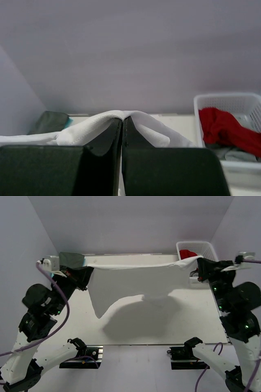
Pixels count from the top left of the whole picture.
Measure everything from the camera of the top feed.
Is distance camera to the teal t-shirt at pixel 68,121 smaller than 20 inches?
nope

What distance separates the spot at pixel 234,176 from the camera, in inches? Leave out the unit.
21.1

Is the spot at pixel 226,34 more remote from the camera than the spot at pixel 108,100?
nope

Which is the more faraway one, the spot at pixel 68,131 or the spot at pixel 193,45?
spot at pixel 193,45

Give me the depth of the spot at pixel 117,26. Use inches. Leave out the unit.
24.9

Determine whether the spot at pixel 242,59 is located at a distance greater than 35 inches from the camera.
nope

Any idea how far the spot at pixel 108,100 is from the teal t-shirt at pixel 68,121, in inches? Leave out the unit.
10.9

